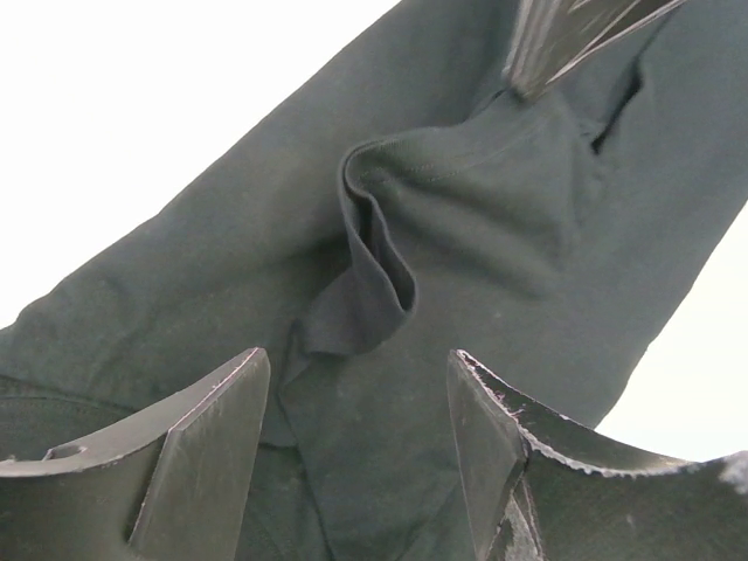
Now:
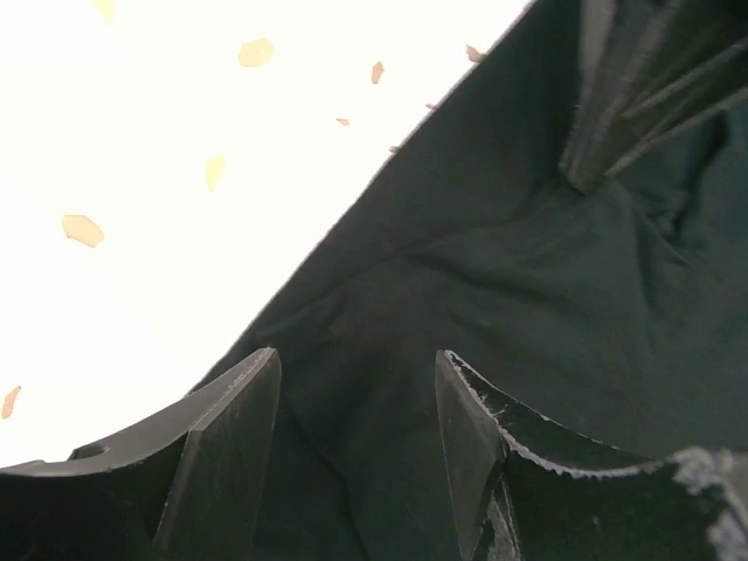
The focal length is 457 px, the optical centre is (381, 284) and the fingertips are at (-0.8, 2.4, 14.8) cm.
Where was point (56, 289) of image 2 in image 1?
out of view
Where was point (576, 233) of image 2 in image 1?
[519, 142]
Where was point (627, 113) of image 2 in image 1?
[566, 10]
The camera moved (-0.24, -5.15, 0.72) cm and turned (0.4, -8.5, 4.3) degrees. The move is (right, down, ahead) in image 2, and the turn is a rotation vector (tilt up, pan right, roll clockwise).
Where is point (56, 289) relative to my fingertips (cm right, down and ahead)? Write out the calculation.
Match in image 1: out of view, so can't triangulate
Depth by eye ~ 19.1 cm
Right of the camera ~ -13.8 cm
Down from the camera ~ 0.2 cm
From the fingertips = (right, down, depth) - fingertips = (-13.8, 0.2, 19.1) - (-0.8, 2.4, 14.8) = (-13.0, -2.2, 4.3) cm
Between the fingers? no
